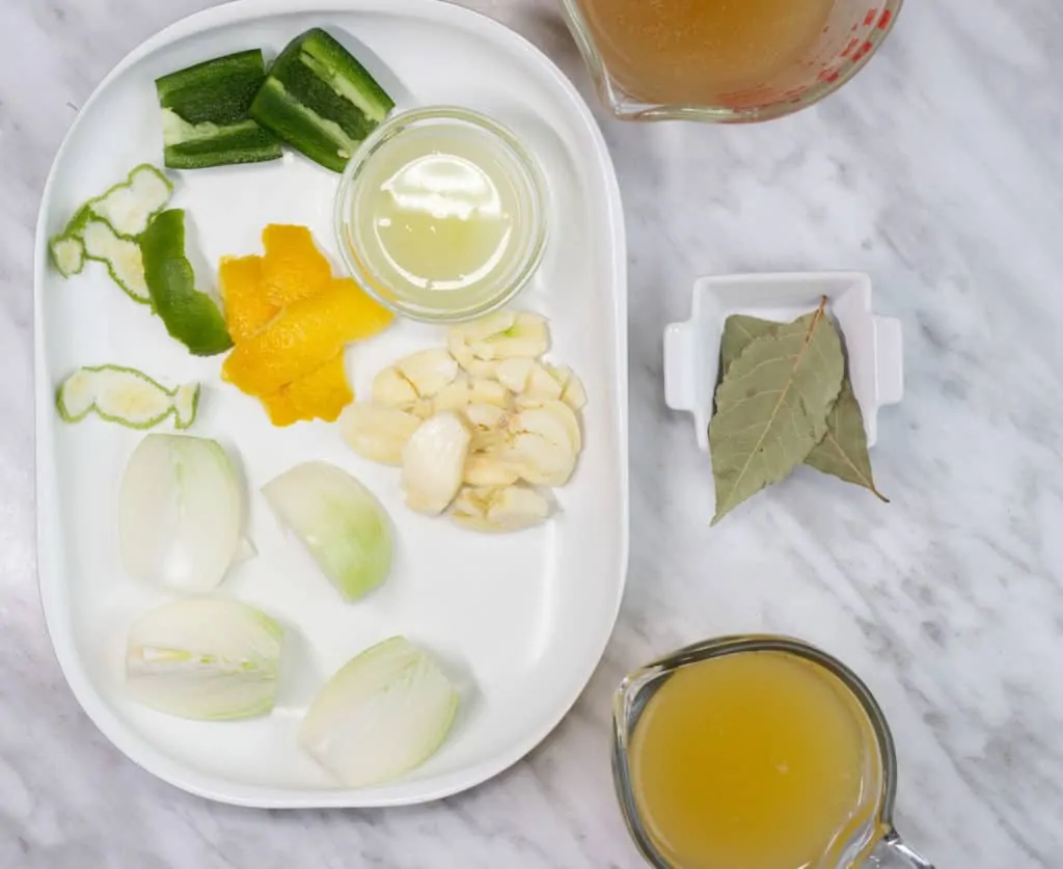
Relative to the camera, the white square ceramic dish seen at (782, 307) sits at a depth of 615 millimeters.
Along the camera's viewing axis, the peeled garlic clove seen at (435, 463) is 605 millimeters out.
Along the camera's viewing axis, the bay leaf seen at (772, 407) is 598 millimeters out.
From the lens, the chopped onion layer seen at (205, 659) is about 602 millimeters away.
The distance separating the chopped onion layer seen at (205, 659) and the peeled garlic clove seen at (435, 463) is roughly 101 millimeters.
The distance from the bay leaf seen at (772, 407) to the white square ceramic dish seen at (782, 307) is 38 millimeters.
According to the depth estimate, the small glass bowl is 615 millimeters from the camera.
